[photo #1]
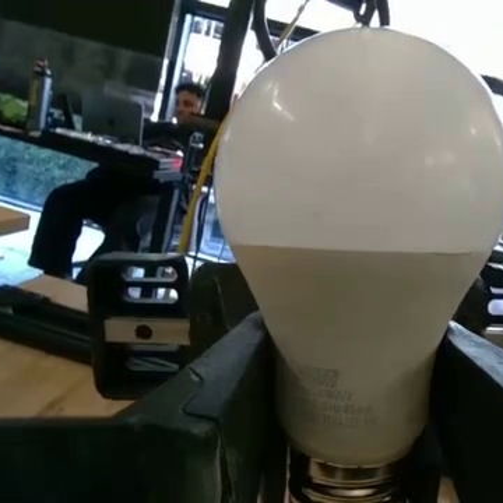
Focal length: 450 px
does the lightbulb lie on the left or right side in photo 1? right
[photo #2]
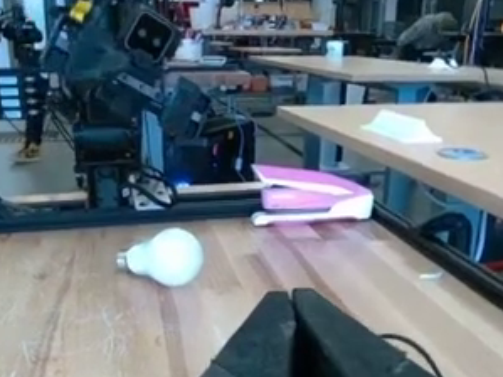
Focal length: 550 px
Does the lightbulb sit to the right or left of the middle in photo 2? left
